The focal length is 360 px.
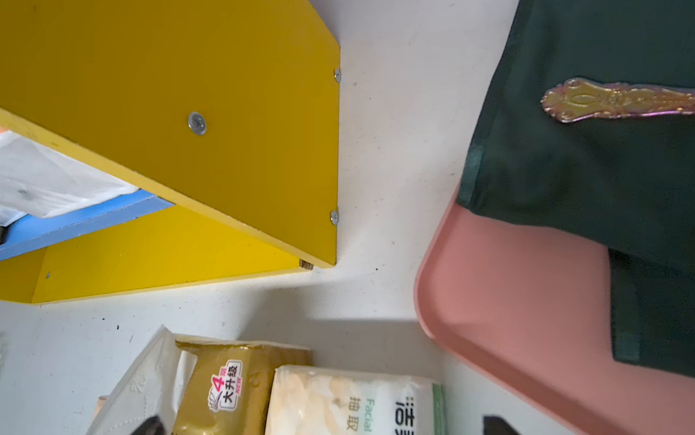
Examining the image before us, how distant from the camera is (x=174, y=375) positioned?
0.666 feet

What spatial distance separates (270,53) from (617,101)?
0.20 metres

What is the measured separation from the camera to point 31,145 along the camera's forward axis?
12.5 centimetres

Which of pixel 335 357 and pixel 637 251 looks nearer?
pixel 637 251

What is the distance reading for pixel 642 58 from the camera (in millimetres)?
210

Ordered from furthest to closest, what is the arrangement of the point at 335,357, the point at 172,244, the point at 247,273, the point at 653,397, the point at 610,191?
the point at 172,244 → the point at 247,273 → the point at 335,357 → the point at 610,191 → the point at 653,397

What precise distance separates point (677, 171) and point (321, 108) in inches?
8.41

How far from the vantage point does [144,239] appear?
1.285 ft

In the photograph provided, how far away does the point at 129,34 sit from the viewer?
148mm

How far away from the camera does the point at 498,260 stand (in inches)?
8.53

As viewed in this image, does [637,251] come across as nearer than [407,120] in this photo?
Yes

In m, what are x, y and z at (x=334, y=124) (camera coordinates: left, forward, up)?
(0.012, 0.303, 0.071)

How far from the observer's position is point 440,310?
0.22 m

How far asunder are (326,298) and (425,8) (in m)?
0.23

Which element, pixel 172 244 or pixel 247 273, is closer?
pixel 247 273

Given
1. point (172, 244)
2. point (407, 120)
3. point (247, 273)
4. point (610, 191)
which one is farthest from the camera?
point (172, 244)

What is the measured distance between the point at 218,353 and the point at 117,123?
13.2cm

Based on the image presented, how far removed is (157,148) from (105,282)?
0.34m

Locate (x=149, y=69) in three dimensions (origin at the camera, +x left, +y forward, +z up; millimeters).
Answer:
(87, 154, 60)

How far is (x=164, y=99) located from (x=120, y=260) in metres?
0.32

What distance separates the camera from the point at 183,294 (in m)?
0.34

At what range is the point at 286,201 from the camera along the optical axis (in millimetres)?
228

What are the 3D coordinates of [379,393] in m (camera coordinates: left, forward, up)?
(-0.015, 0.177, -0.080)
